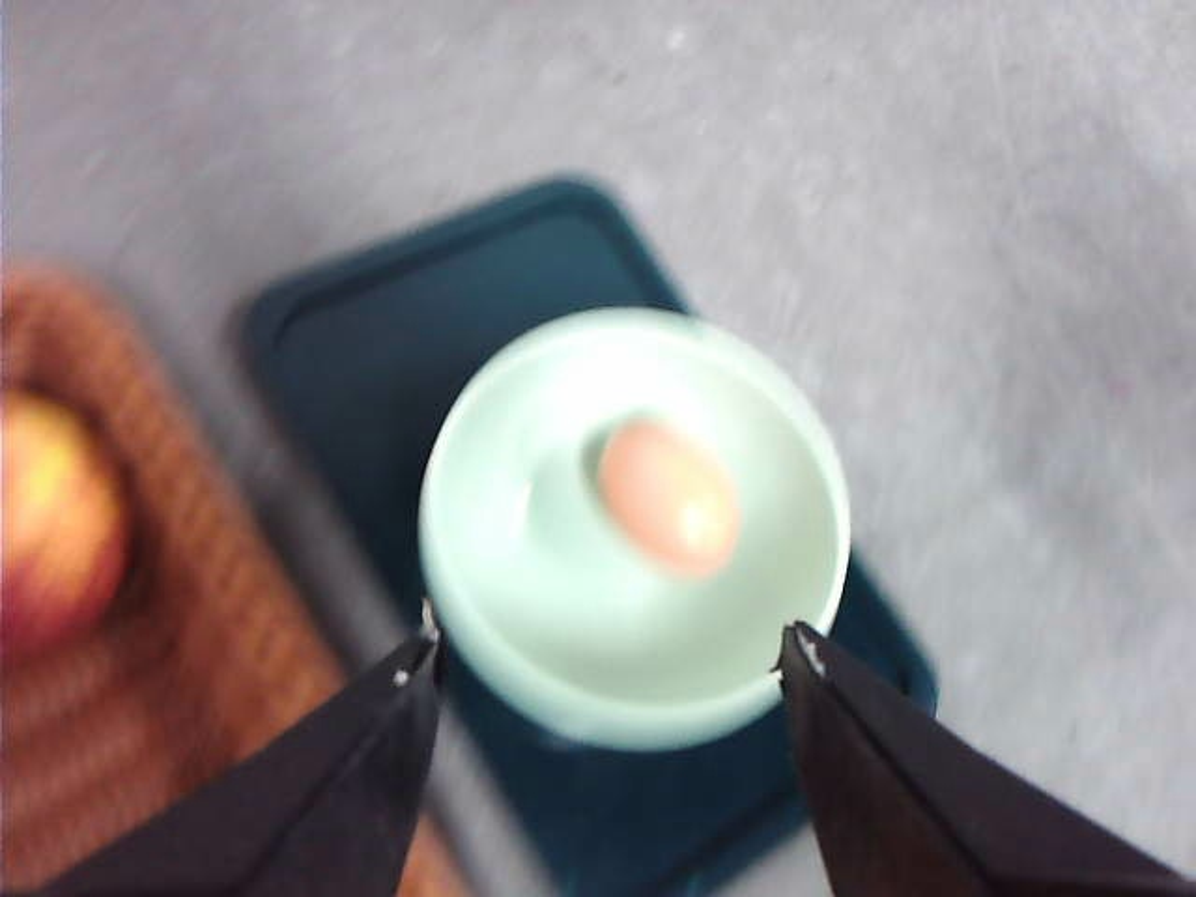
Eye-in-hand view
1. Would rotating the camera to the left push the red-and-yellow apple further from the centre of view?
no
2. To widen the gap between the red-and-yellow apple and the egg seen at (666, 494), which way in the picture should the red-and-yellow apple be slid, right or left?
left
